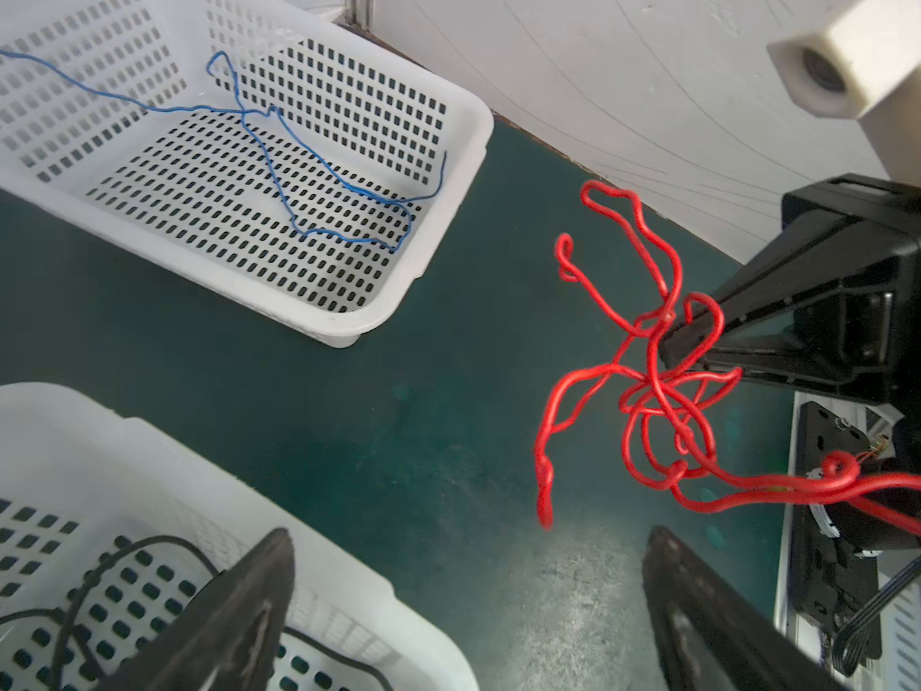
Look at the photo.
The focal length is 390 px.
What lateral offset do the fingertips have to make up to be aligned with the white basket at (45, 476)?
Left 0.212 m
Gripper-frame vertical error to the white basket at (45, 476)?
Down 0.062 m
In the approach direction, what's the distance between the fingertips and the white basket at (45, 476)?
About 0.086 m
